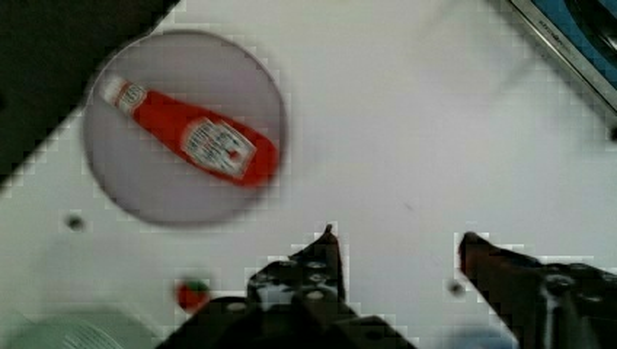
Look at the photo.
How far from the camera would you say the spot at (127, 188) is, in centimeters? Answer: ~50.8 centimeters
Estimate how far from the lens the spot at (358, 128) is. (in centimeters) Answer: ~53.3 centimeters
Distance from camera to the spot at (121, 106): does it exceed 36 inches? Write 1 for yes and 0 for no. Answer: 0
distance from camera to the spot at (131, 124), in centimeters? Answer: ~50.4 centimeters
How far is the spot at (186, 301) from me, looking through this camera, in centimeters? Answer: ~53.1 centimeters
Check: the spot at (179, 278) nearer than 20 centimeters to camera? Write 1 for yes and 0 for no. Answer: 0
